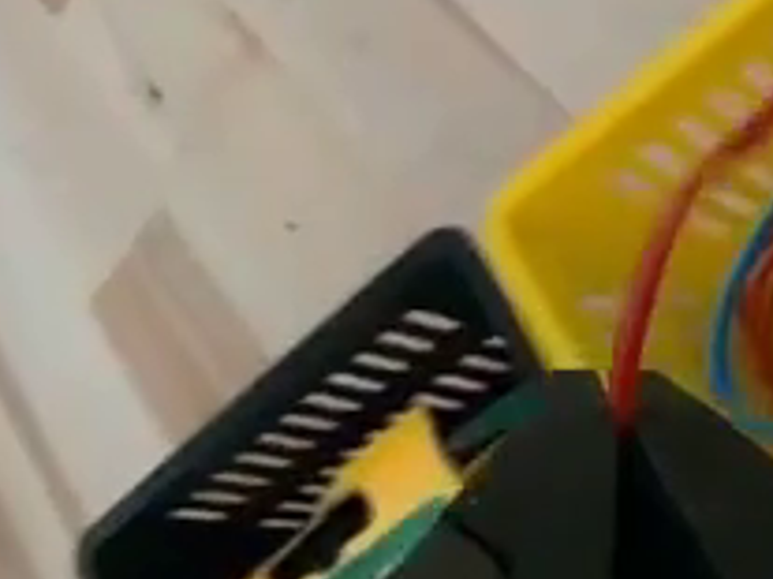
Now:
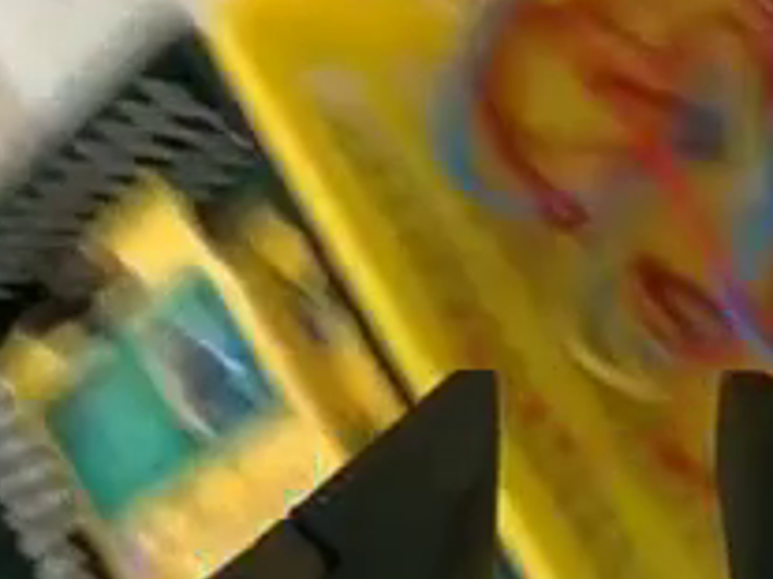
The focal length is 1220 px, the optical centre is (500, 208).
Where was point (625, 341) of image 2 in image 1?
out of view
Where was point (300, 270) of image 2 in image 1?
hidden
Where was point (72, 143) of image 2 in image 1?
[324, 359]
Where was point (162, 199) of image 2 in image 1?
[408, 423]
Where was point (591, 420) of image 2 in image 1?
out of view
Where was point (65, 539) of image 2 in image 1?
out of view
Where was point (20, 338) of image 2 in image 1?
out of view
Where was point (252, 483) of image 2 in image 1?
out of view
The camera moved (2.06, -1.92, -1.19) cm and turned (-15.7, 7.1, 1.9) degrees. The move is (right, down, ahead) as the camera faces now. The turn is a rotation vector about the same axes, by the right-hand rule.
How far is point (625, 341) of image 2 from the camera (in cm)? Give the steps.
Match in image 1: out of view, so can't triangulate
Depth ≈ 22.6 cm
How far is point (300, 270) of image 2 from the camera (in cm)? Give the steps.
Match in image 1: hidden, so can't triangulate
Depth ≈ 23.5 cm
